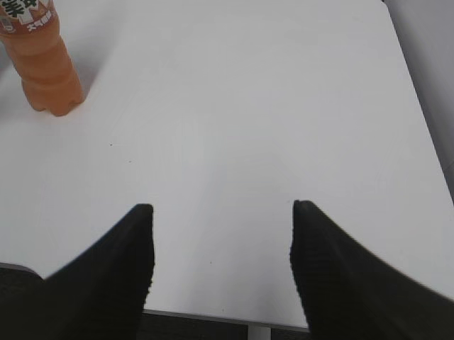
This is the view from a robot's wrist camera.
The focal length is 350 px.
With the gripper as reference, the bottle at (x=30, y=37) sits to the left.
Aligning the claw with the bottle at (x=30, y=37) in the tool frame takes 7.1 inches to the left and 1.5 inches up.
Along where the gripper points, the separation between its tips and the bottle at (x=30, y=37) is 10.2 inches.
